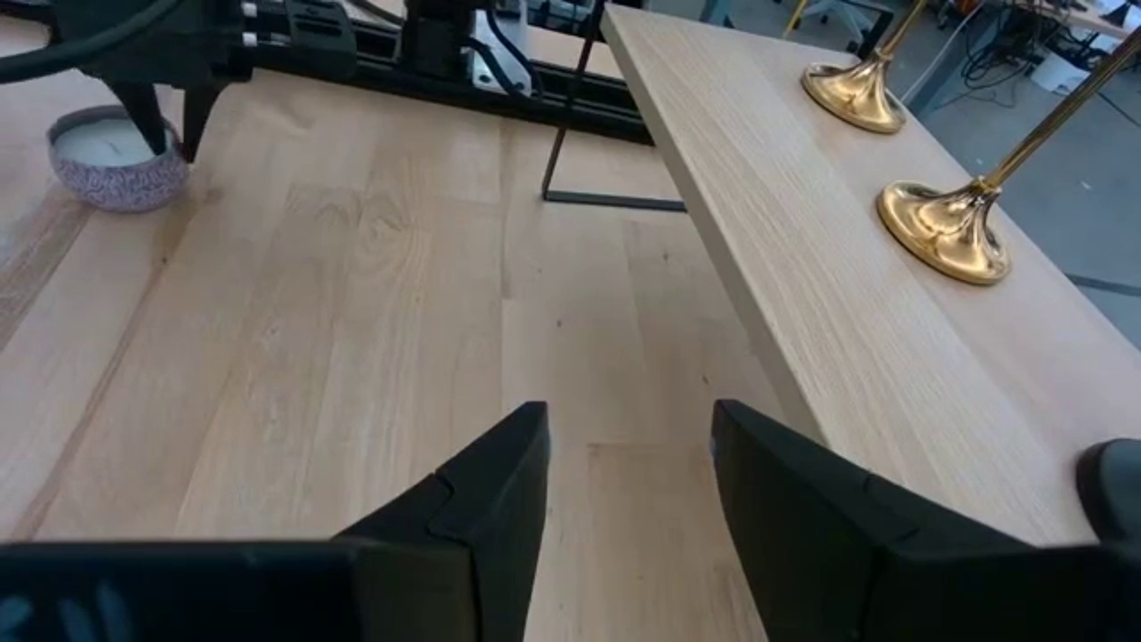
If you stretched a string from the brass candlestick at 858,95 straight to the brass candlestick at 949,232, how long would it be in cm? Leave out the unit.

12

